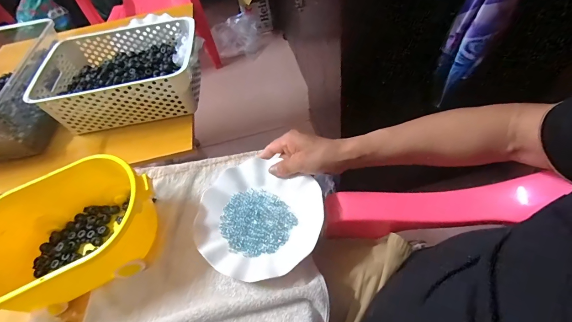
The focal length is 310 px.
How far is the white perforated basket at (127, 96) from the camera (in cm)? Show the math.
Opposite edges: (22, 97), (200, 65)
Physical span ≈ 38.4 cm
Span in the image = √((200 − 22)² + (97 − 65)²) = 181 px
Distance = focal length × physical span / span in the image = 310 × 38.4 / 181 = 65.8 cm
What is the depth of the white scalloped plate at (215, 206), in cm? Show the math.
Opposite edges: (195, 219), (324, 219)
Physical span ≈ 18.8 cm
Span in the image = 324 − 195 = 129 px
Distance = focal length × physical span / span in the image = 310 × 18.8 / 129 = 45.2 cm
